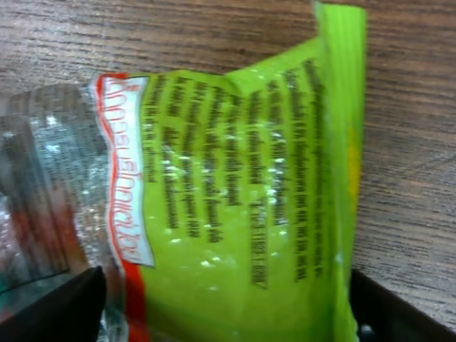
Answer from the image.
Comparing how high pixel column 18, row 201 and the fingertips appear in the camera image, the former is higher.
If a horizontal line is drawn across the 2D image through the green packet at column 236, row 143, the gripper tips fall below it.
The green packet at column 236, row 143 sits 47 mm from the gripper's fingertips.
